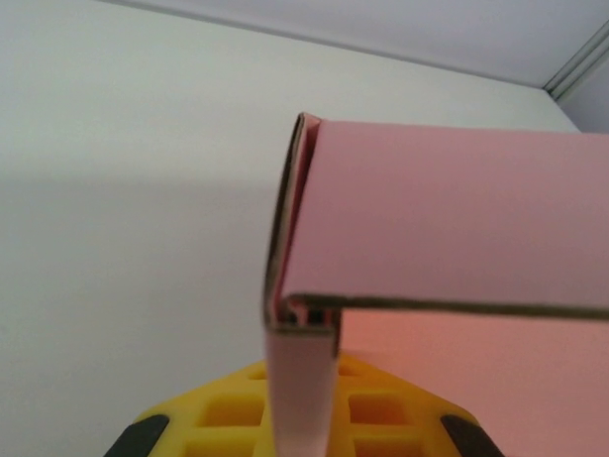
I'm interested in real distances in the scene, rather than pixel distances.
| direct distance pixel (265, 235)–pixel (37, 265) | 6 inches. |
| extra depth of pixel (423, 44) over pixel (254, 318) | 14 inches. |
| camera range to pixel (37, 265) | 9 inches. |
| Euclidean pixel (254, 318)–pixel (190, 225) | 3 inches. |
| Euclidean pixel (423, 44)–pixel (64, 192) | 23 inches. |
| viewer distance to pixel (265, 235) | 12 inches. |
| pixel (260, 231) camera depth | 12 inches. |
